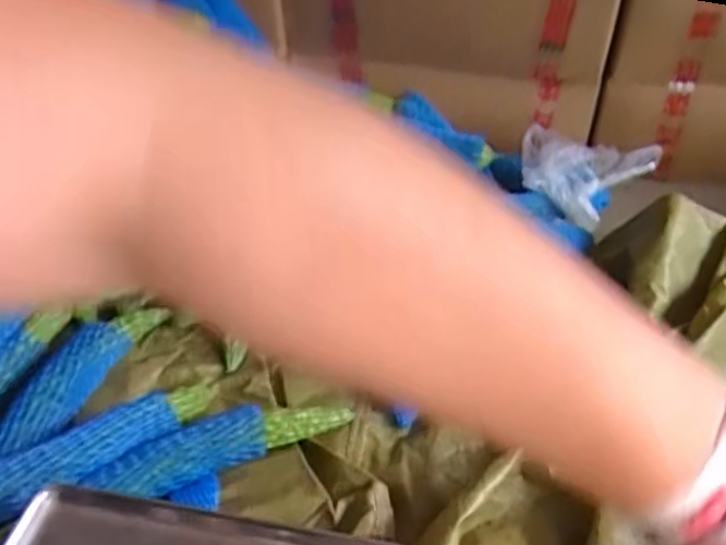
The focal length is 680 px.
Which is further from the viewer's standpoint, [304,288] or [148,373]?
[148,373]

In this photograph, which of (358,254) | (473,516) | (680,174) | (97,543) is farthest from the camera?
(680,174)

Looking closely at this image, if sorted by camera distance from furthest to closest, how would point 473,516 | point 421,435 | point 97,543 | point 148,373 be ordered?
point 148,373 > point 421,435 > point 473,516 > point 97,543

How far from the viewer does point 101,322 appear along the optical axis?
2.740ft

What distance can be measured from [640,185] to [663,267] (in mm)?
307

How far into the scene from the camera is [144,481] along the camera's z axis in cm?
68.7

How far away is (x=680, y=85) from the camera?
998mm

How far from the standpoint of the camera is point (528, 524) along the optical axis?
66.1 cm

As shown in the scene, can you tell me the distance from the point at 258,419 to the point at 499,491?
10.24 inches

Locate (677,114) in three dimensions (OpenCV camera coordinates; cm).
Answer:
(47.6, -23.8, 102.9)

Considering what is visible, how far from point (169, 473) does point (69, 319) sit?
0.909 feet

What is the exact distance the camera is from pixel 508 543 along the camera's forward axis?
65.2 centimetres

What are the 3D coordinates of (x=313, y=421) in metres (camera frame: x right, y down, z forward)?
(-0.054, 0.162, 0.743)

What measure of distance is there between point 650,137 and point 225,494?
82.3 centimetres

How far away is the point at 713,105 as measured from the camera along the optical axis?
40.16 inches

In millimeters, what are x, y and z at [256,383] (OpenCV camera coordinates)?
(-127, 133, 815)

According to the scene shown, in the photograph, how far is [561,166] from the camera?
987 millimetres

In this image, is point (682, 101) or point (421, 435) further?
point (682, 101)

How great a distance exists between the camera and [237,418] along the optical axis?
724 mm

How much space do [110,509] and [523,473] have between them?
0.393m

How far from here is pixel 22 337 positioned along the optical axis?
0.809 meters

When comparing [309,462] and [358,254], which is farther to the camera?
[309,462]

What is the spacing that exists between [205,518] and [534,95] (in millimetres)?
777
